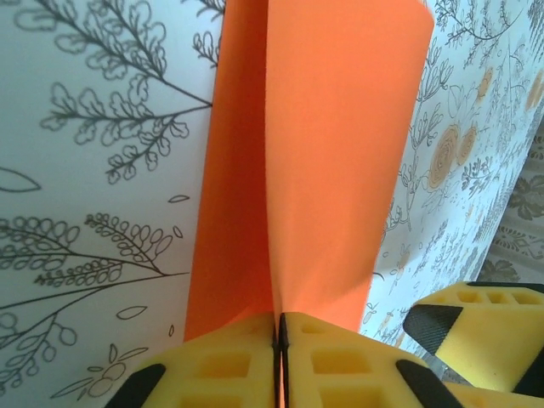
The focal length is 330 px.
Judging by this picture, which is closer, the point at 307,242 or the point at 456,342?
the point at 307,242

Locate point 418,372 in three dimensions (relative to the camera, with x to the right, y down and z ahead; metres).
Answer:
(0.026, 0.031, 0.060)

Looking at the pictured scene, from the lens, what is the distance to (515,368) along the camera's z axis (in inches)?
5.84

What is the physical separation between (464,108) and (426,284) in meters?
0.147

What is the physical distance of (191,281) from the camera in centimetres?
8.3

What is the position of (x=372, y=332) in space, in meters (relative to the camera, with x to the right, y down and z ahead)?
(0.062, 0.082, 0.211)

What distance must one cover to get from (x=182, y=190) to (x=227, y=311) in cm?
4.1

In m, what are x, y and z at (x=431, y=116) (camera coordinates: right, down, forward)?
(0.075, -0.042, 0.157)

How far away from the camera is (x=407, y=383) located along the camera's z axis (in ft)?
0.187

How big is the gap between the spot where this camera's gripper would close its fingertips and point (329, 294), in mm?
44

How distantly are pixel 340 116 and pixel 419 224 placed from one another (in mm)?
128

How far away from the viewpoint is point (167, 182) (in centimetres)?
6.9

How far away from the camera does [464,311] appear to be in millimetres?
147

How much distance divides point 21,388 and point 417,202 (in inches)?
7.16

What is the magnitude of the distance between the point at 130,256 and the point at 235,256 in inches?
1.14

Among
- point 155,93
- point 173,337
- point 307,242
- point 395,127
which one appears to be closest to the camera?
point 155,93

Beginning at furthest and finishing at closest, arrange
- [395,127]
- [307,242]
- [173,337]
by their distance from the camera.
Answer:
[395,127], [307,242], [173,337]

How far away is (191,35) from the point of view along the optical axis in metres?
0.062

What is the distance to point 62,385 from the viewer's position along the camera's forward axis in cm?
6.7

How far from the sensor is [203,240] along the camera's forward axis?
8.1cm

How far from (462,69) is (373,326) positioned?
0.154 m

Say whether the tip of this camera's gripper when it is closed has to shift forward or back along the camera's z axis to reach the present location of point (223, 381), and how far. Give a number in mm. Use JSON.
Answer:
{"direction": "back", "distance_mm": 34}

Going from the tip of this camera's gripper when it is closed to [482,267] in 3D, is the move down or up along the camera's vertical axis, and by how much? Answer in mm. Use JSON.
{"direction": "down", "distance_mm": 69}

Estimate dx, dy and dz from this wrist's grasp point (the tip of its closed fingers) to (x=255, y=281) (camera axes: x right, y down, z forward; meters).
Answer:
(-0.008, -0.012, 0.004)

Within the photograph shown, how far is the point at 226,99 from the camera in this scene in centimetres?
7.1

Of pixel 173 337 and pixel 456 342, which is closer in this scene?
pixel 173 337

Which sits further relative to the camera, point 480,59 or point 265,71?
point 480,59
